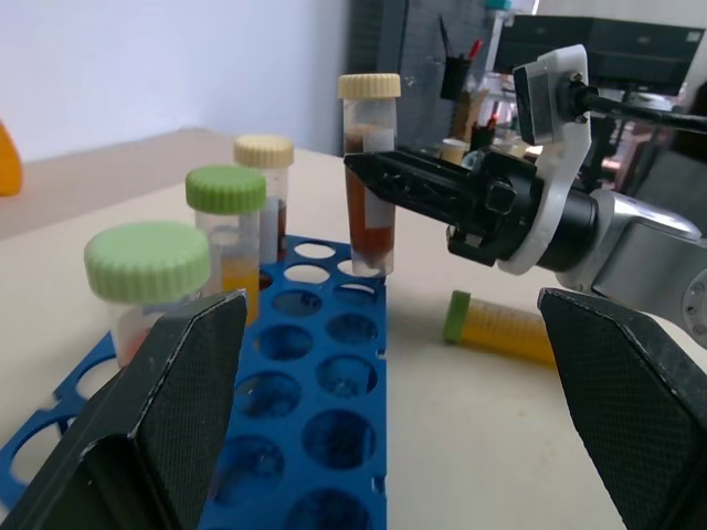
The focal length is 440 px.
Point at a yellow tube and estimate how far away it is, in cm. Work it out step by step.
Pixel: (479, 325)
Opposite edges: (497, 353), (509, 306)
Size in the image = √((509 − 497)² + (353 − 306)²) = 49 px
Physical size ≈ 3.2 cm
Distance = focal length × physical size ÷ size in the image = 440 × 3.2 ÷ 49 = 28.7 cm
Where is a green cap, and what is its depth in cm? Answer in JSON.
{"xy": [156, 262], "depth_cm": 13.1}
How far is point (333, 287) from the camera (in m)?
0.265
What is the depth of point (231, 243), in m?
0.202
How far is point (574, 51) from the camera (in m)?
0.195
